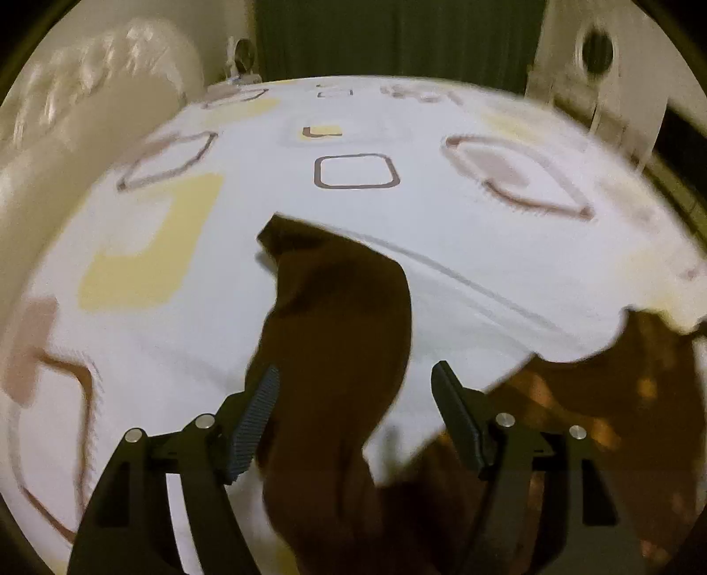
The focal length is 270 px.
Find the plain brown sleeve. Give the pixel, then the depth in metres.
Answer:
(340, 309), 0.187 metres

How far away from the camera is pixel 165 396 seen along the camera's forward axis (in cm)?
15.6

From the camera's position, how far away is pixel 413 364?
0.17 metres

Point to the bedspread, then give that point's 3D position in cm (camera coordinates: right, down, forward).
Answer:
(442, 221), at (9.2, -7.4, 25.9)

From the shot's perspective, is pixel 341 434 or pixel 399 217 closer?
pixel 341 434

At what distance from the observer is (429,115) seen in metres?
0.49

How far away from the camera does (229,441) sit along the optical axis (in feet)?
0.21

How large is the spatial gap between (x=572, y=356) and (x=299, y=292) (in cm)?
23.2

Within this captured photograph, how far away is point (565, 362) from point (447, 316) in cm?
11.2

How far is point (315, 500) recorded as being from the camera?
107 mm

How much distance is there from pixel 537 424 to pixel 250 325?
22.2 centimetres

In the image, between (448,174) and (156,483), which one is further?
(448,174)

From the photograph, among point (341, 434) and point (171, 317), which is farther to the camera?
point (171, 317)

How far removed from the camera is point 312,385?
6.25 inches

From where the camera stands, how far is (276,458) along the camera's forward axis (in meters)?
0.12

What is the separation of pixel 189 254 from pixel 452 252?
0.848ft

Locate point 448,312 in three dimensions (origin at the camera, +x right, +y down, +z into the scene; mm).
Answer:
(73, 14, 197)

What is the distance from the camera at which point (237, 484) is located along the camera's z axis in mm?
127

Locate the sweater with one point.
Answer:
(618, 398)

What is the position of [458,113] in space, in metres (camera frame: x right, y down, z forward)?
(0.264, -0.448, 0.525)
